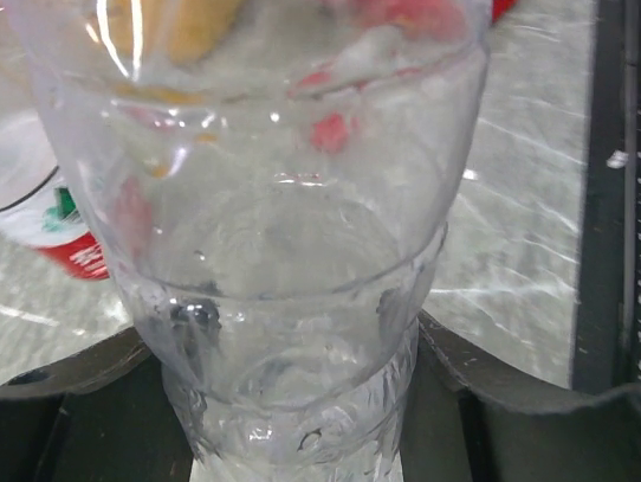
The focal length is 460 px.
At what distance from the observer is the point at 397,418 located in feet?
0.36

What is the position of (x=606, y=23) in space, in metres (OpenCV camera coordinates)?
(0.229, -0.174, 0.367)

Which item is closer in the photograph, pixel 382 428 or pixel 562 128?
pixel 382 428

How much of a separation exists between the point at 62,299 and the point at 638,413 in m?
0.37

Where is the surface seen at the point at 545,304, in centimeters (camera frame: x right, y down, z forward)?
(13.3, 3.8, 27.2)

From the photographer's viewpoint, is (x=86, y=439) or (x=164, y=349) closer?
(x=86, y=439)

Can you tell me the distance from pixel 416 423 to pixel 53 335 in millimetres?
306

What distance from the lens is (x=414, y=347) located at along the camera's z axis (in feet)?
0.34

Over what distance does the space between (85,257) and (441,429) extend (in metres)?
0.24

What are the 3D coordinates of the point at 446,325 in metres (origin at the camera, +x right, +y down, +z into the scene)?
(0.075, 0.050, 0.277)

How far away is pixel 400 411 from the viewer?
11.1 cm

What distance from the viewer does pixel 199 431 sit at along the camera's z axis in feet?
0.34

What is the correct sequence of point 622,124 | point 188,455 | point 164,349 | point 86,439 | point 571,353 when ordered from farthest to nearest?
point 622,124 > point 571,353 > point 188,455 > point 164,349 > point 86,439

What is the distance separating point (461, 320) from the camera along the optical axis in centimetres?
27.6

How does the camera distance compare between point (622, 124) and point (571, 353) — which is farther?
point (622, 124)

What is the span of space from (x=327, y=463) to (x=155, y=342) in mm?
47

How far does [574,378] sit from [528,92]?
0.683 ft

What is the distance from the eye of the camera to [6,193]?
8.23 inches

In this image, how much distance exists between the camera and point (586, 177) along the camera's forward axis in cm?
30.7

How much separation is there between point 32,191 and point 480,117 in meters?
0.29

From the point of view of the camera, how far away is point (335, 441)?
10.0cm

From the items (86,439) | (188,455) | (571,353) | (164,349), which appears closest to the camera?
(86,439)

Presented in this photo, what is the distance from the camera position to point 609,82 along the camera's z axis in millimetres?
340
